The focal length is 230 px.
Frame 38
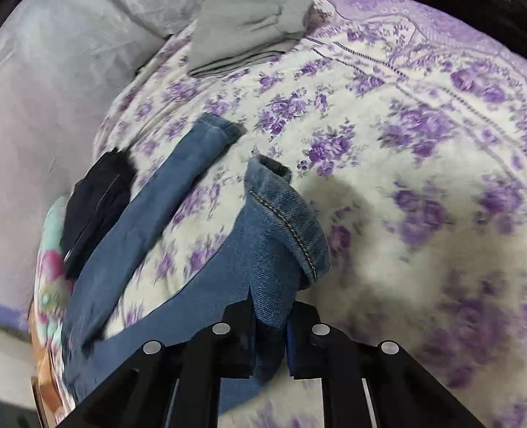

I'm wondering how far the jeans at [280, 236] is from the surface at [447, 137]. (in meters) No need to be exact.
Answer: Roughly 0.16 metres in a straight line.
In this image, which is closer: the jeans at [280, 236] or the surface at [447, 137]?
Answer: Pretty sure it's the jeans at [280, 236].
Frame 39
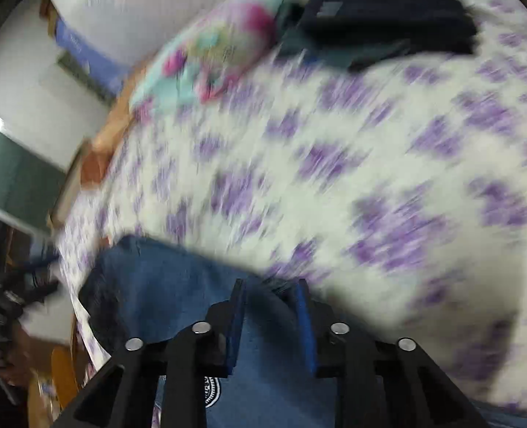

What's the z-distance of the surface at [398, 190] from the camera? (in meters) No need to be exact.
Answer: Estimated at 0.14 metres.
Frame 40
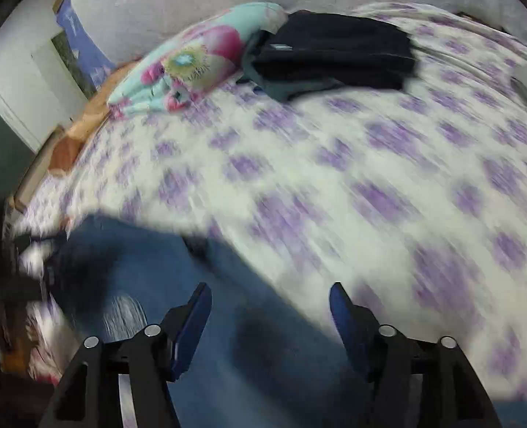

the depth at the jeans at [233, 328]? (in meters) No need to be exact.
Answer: It's about 0.17 metres away.
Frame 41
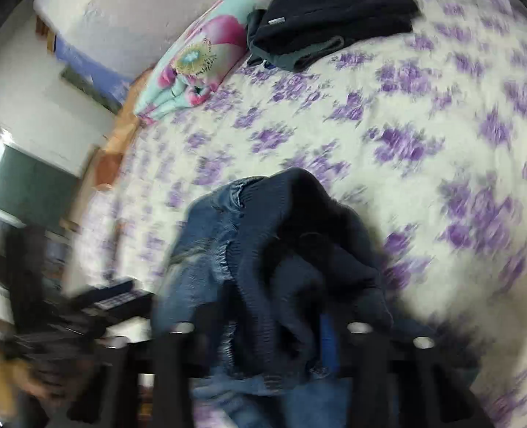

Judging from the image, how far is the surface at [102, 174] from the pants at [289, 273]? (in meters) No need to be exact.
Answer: Roughly 0.87 metres.
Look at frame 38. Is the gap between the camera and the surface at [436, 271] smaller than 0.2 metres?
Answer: yes
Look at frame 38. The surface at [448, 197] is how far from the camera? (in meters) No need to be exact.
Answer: About 0.12 metres.
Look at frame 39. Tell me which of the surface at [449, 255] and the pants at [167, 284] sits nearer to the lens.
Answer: Pretty sure it's the surface at [449, 255].
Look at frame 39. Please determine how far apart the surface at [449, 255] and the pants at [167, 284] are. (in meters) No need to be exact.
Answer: The distance is about 0.24 metres.
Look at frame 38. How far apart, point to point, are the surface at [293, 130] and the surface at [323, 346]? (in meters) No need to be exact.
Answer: ~0.21 metres
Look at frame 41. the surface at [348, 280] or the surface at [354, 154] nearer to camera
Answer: The closer one is the surface at [348, 280].
